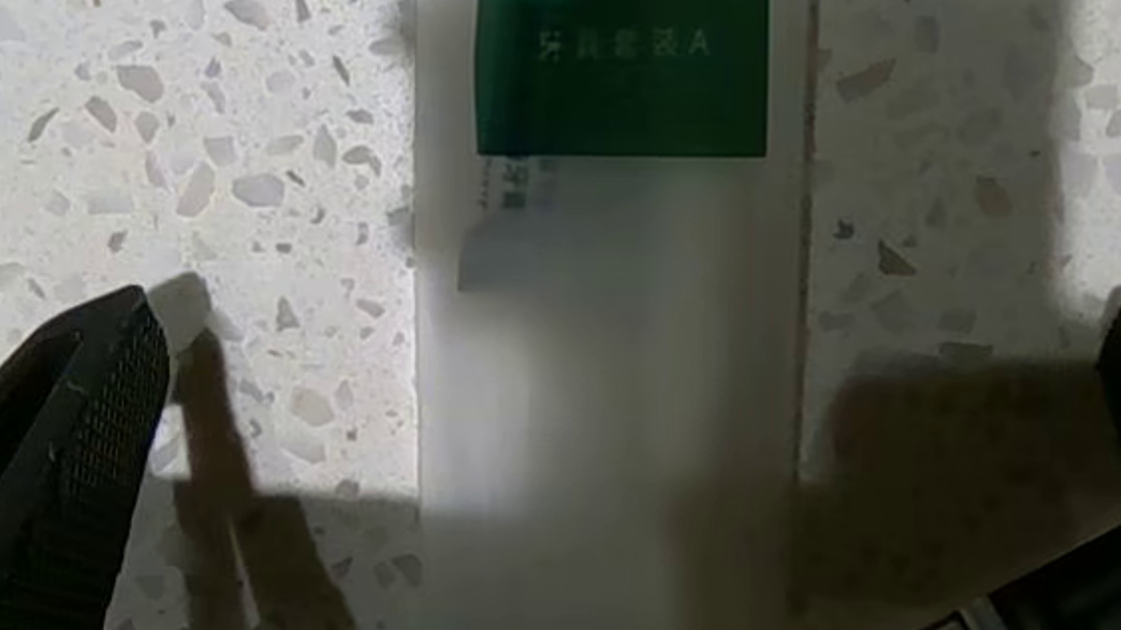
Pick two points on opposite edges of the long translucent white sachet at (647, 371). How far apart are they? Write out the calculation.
True size ≈ 3.8 cm
Edge pixels: (419, 371), (798, 371)
Size in pixels = 798 - 419 = 379 px
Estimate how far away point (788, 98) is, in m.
0.119
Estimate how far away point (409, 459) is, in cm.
13.8
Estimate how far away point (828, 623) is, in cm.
13.8
